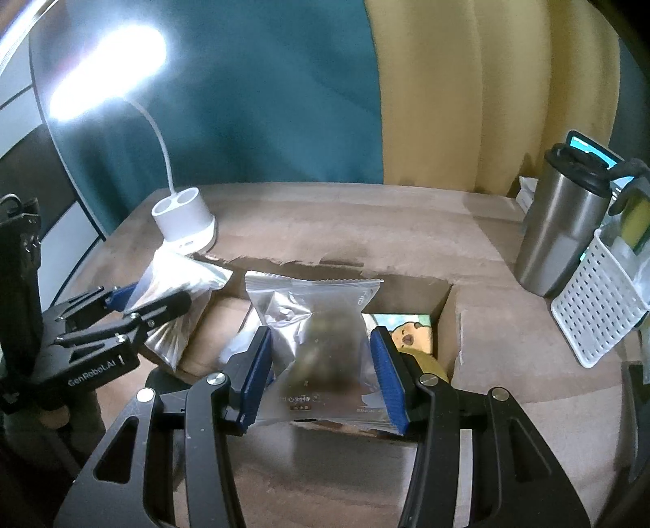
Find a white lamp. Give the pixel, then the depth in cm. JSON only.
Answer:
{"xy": [185, 221], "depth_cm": 34.6}

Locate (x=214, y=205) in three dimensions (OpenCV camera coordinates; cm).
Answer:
(-21.3, -11.6, 44.6)

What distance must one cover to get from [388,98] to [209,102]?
305 mm

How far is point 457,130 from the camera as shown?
28.9 centimetres

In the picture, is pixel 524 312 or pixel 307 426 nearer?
pixel 307 426

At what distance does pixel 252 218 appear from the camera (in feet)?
1.298

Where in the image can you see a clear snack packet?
[315,345]

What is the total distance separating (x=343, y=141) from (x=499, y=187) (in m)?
0.293

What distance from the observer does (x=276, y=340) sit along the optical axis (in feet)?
0.364

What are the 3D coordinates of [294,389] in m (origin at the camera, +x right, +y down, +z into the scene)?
(-0.014, 0.059, 0.108)

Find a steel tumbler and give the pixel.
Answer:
(562,231)

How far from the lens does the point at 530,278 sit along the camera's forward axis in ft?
0.705

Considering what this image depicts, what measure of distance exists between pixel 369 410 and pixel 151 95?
0.605 meters

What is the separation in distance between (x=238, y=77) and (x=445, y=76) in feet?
1.020

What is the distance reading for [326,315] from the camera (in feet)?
0.365

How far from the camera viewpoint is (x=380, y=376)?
0.312 ft

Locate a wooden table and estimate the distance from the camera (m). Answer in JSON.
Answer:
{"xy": [365, 215], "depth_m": 0.363}

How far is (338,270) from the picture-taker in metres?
0.201

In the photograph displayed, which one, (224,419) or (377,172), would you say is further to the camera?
(377,172)

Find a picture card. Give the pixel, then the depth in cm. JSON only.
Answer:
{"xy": [410, 331], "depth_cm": 19.2}

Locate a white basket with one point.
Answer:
[597, 312]

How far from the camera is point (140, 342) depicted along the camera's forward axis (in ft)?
0.376

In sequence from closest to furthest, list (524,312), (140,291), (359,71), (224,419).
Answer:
(224,419) < (140,291) < (524,312) < (359,71)
